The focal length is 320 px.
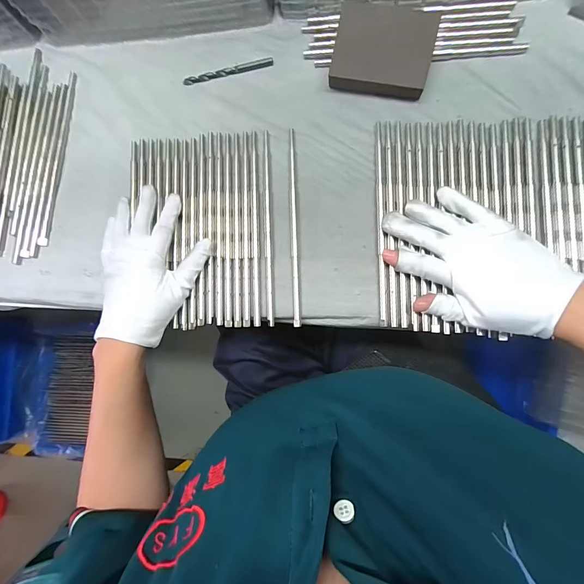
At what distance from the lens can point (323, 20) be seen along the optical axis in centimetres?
35.6

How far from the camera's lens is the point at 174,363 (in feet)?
3.614

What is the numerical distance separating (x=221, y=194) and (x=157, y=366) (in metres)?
0.896

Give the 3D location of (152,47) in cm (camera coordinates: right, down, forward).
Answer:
(-16.6, -29.2, 38.4)

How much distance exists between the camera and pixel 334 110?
1.146 feet

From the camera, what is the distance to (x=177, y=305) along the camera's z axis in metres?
0.330

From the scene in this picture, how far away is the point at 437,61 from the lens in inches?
13.29

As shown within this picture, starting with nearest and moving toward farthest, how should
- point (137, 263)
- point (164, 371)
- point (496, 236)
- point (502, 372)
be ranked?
1. point (496, 236)
2. point (137, 263)
3. point (502, 372)
4. point (164, 371)

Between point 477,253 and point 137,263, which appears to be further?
point 137,263

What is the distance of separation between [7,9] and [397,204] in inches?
19.04

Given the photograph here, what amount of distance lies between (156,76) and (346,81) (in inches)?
8.80

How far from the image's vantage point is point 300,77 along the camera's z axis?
358mm

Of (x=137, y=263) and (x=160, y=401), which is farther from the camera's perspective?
(x=160, y=401)

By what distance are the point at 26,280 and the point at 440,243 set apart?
1.498 feet

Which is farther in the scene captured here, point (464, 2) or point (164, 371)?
point (164, 371)

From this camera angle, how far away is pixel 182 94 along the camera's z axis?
0.374m

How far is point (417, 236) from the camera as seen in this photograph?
30.5 centimetres

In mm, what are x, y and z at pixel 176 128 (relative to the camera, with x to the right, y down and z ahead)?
(-133, -189, 372)

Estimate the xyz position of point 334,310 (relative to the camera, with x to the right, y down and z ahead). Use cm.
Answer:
(4.4, 2.0, 33.5)

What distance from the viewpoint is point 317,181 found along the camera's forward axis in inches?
13.59

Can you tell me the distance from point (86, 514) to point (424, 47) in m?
0.541

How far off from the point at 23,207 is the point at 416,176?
452 millimetres

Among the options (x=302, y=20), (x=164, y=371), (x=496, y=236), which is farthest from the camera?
(x=164, y=371)
